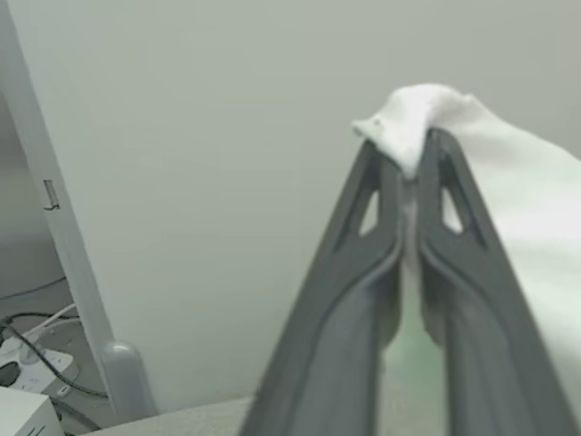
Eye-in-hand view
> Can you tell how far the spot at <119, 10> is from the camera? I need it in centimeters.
Approx. 55.0cm.
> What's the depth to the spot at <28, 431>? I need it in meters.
Approx. 0.778m.
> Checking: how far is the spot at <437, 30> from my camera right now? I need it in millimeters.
Approx. 539mm.
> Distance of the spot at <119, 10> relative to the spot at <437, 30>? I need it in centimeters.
Approx. 27.1cm.
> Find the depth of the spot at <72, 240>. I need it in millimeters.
Approx. 677mm.
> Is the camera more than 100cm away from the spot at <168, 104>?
No.
